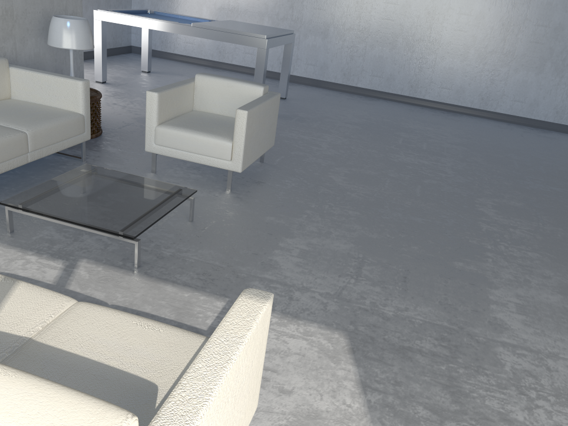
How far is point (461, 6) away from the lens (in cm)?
707

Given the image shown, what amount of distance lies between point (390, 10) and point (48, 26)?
473cm

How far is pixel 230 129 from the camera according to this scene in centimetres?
378

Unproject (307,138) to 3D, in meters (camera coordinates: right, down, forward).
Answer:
(0.23, -0.75, 5.26)

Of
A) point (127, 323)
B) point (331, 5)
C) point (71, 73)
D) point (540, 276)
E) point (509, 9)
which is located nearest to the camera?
point (127, 323)

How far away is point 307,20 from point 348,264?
5.65 m

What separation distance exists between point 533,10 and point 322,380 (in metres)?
6.61

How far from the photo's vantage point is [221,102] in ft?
13.5

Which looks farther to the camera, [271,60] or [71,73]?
[271,60]

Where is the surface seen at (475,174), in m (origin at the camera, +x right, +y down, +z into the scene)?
(1.79, -0.36, 4.89)

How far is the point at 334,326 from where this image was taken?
2.40 m

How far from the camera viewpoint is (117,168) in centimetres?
383

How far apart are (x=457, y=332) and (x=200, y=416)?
1.76 m

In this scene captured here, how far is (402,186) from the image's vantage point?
14.1ft

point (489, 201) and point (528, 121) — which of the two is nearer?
point (489, 201)

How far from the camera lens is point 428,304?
2682 millimetres

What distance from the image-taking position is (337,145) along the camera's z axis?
17.0 feet

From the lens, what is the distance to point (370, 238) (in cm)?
331

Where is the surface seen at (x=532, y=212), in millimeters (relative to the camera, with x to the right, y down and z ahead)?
(1979, -4, 4158)

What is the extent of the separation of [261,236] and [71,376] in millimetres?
1828

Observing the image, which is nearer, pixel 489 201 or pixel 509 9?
pixel 489 201

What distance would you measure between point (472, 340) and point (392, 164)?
8.58ft

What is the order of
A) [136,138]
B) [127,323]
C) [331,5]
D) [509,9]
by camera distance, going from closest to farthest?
1. [127,323]
2. [136,138]
3. [509,9]
4. [331,5]
